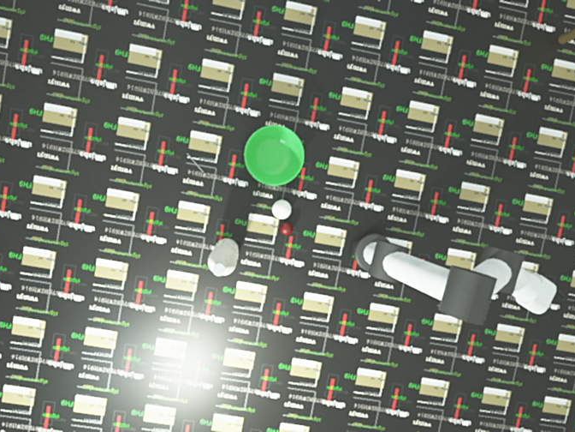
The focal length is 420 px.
How far away from the viewer does the bottle at [223, 257] sit? (Unit: meters) No need to be exact. Leave out the unit. -> 1.1
camera to the ball at [281, 209] distance pls
(Unit: meters) No need to be exact. Leave out the unit. -> 1.2
What's the distance to the bowl at [274, 155] from the camera position? (Unit: meters) No need to be exact. Leave out the unit. -> 1.3
Find the depth of the surface at [37, 111]. (Unit: meters) No need to be exact. Leave out the unit. -> 1.2
distance from camera to the surface at [495, 315]? (Unit: meters) No need to be exact. Leave out the unit. -> 1.4
The bowl at [274, 155] is how far from the bottle at [223, 257]? (Unit: meters) No need to be exact. Leave out the unit. -> 0.4
